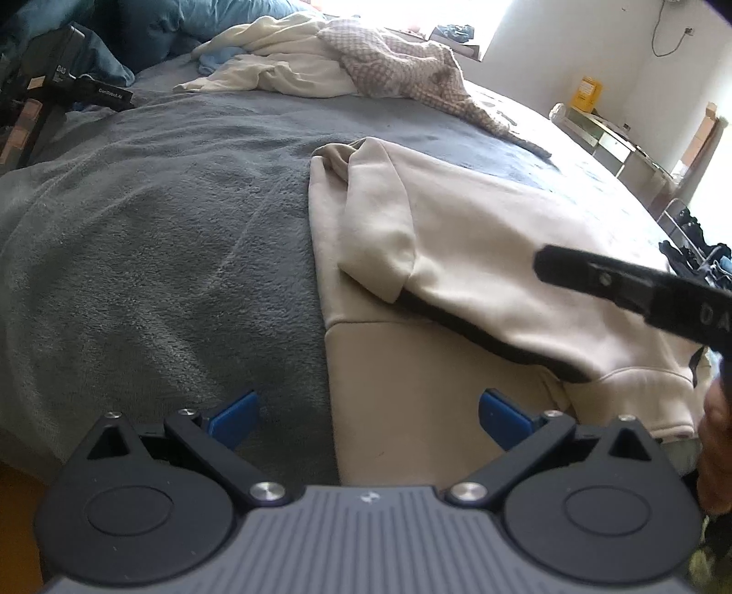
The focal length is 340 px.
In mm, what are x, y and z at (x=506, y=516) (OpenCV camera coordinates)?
(25, 37, 50)

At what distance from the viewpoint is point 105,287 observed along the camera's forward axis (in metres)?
0.146

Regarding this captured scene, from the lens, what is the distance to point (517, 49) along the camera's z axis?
1.598 metres

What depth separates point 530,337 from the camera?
0.175m

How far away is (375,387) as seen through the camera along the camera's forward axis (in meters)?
0.155

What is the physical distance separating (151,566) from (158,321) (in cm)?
14.1

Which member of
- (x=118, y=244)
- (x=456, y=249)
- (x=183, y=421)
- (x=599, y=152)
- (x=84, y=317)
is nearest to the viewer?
(x=183, y=421)

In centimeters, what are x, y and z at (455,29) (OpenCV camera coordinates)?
(63.2, -206.5, 177.7)

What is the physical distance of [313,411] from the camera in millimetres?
149

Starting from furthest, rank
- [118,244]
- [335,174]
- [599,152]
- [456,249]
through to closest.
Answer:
[599,152], [335,174], [456,249], [118,244]

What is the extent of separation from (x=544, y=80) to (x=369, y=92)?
2089mm

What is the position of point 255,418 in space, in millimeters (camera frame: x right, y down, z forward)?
(-44, 41, 123)

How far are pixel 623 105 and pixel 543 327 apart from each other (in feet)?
9.166

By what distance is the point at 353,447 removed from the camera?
141 millimetres

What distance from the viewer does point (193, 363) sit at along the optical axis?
0.146m

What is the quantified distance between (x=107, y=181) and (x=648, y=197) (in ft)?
8.001

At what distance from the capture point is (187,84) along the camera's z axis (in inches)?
14.26

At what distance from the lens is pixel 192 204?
0.196 metres

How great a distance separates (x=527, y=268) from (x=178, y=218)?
0.234 m

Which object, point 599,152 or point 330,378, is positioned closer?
point 330,378

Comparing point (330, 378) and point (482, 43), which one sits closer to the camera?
point (330, 378)

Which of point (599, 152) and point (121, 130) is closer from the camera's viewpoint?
point (121, 130)

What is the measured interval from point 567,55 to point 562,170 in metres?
1.974
